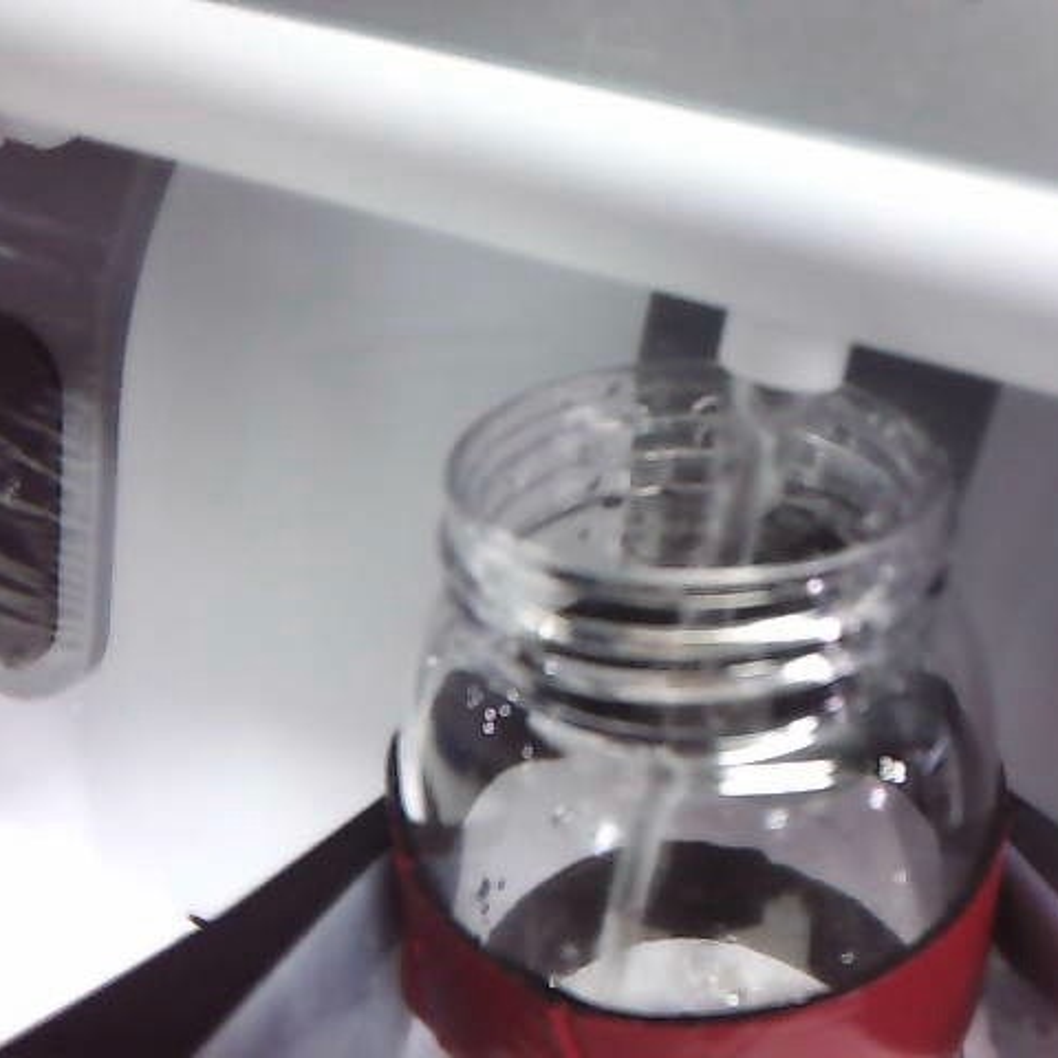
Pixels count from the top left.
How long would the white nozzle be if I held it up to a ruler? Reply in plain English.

That's around 0.4 inches.

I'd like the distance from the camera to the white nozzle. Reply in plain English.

Looks like 3.3 inches.

